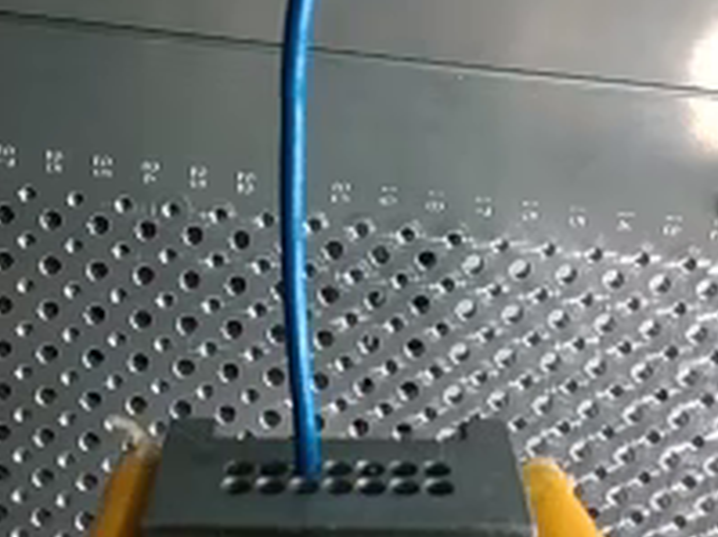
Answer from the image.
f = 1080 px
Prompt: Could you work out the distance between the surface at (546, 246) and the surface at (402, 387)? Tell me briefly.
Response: The Euclidean distance from the surface at (546, 246) to the surface at (402, 387) measures 8.9 cm.

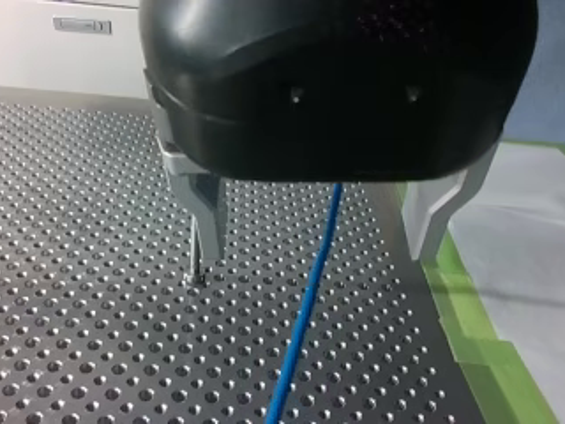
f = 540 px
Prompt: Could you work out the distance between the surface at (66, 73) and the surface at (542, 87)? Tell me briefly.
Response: The Euclidean distance from the surface at (66, 73) to the surface at (542, 87) measures 96.0 cm.

